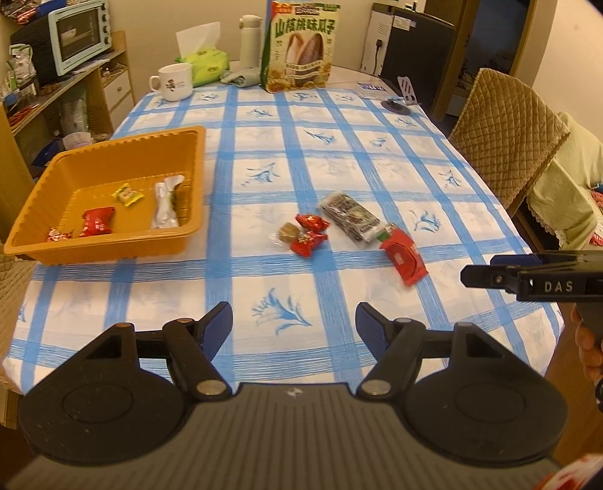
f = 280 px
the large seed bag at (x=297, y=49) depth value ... 57.9 cm.
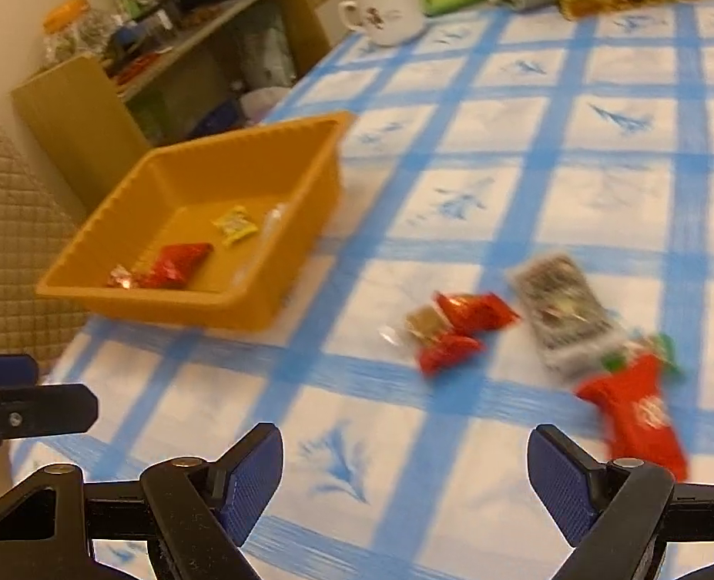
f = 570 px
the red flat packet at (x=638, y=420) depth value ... 24.1 cm.
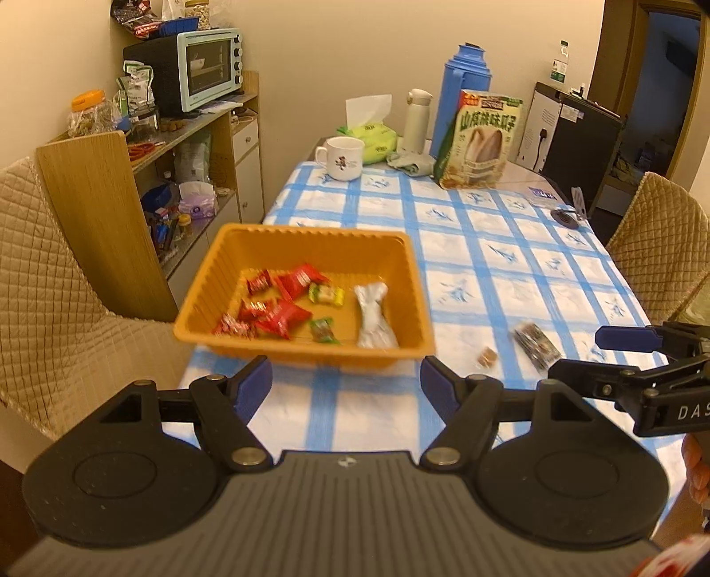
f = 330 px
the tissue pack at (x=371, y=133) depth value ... 78.2 cm.
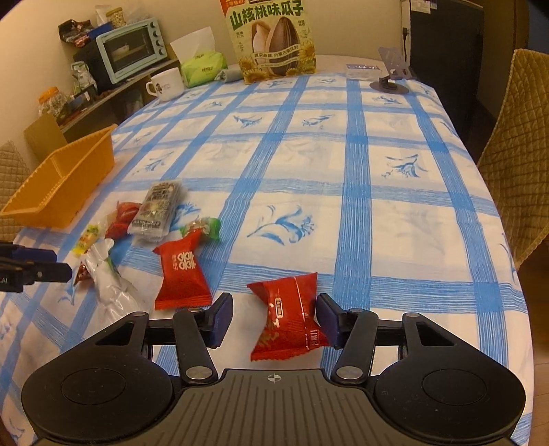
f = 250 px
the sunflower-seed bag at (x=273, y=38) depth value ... 47.2 cm.
